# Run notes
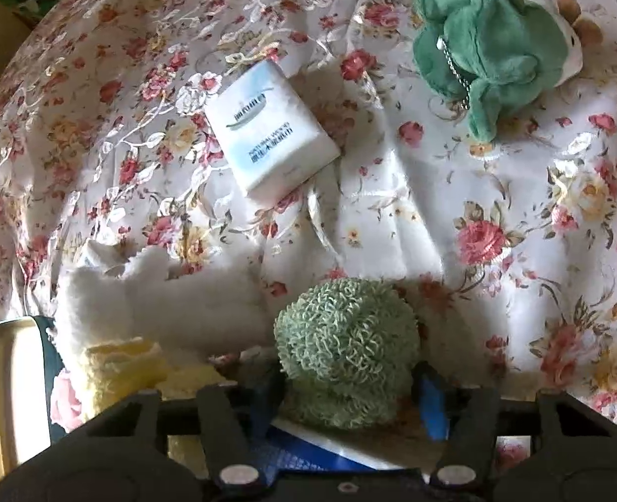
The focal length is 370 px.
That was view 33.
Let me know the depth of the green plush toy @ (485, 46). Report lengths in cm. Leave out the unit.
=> 11.7
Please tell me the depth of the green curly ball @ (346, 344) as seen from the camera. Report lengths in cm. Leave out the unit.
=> 11.3
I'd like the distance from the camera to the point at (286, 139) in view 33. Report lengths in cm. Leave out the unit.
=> 17.1
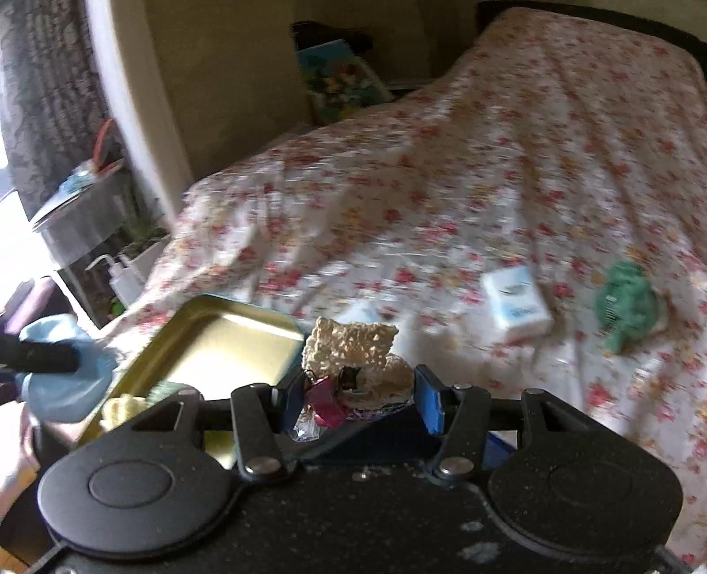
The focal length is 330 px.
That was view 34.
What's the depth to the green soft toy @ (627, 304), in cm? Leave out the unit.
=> 22.6
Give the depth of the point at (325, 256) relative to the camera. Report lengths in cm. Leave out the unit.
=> 42.6
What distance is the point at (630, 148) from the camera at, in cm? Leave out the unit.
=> 43.7
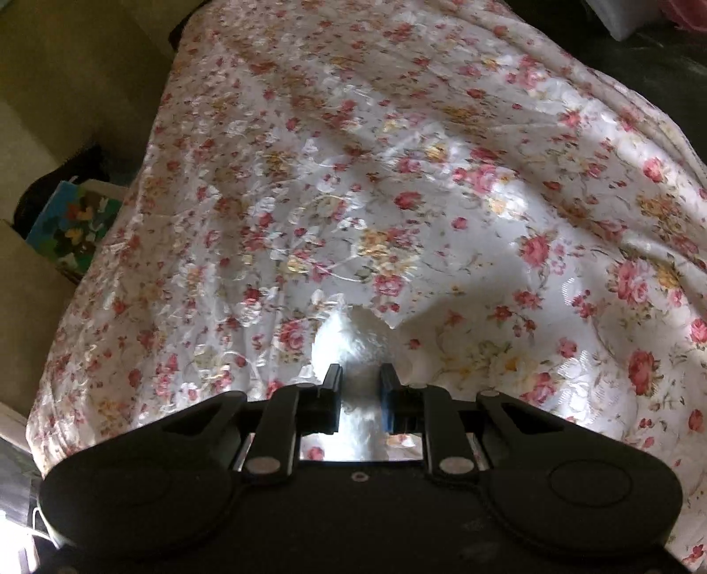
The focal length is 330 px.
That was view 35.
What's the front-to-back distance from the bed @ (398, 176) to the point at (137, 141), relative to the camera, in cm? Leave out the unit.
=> 50.3
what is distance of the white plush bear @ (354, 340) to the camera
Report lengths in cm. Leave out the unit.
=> 13.7
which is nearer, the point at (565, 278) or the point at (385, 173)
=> point at (565, 278)
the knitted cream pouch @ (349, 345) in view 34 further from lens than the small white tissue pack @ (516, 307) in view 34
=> No.
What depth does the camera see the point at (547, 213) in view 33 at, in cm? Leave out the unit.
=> 13.6
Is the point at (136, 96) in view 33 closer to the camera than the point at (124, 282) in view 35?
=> Yes.
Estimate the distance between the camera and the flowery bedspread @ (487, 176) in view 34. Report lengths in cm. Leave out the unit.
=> 48.5
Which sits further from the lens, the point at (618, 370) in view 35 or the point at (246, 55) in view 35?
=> point at (246, 55) in view 35
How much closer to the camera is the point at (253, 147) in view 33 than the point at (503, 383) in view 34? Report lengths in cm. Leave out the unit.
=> 9.0
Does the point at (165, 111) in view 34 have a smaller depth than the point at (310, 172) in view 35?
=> No.
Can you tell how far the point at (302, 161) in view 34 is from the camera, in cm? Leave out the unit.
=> 48.3
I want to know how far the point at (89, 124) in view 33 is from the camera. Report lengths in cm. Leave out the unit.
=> 29.6
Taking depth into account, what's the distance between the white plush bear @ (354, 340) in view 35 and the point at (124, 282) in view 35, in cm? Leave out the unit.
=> 41.3
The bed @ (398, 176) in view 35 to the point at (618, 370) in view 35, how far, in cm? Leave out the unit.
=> 25.0
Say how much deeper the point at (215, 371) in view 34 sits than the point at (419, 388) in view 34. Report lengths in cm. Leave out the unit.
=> 22.1
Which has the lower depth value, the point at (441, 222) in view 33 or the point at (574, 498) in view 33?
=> point at (574, 498) in view 33
